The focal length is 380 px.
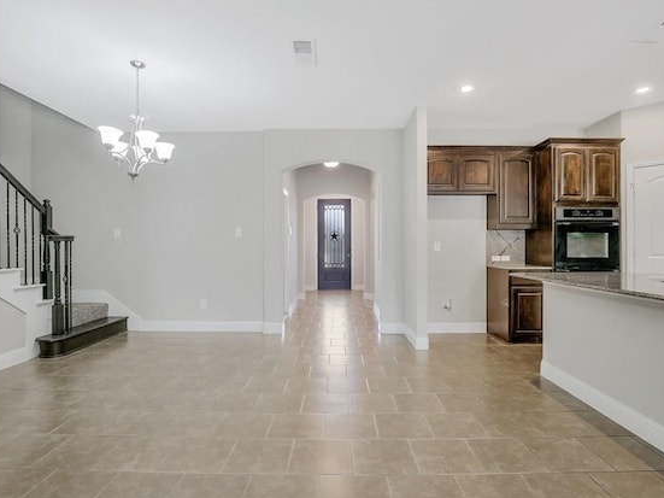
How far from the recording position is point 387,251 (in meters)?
5.25

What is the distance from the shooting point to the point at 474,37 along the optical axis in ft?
9.68

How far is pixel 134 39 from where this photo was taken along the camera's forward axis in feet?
9.63

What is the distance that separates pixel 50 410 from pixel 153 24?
2.86 m

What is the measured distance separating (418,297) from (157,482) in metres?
3.24

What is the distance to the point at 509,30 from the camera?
2844mm

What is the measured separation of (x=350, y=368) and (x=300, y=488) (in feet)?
6.11

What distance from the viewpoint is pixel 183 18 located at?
8.82ft

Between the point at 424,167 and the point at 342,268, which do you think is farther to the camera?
the point at 342,268

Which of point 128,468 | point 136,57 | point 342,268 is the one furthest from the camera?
point 342,268

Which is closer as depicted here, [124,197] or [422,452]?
[422,452]

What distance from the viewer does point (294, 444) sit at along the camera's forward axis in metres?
2.26

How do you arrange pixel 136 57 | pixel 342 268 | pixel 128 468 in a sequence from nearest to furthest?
1. pixel 128 468
2. pixel 136 57
3. pixel 342 268

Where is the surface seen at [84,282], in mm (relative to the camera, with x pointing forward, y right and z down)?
(5363, -3462, 474)

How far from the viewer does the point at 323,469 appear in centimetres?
201

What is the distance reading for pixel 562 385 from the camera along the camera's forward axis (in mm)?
3202

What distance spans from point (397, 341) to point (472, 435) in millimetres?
2358

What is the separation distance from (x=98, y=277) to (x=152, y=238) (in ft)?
3.09

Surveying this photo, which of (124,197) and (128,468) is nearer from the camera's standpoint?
(128,468)

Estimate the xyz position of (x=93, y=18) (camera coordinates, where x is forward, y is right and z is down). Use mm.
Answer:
(2677, -1672, -1611)

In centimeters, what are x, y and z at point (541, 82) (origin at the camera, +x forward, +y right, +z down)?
(378, 206, -163)

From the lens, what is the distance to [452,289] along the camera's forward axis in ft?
17.3

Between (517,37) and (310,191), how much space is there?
601 cm
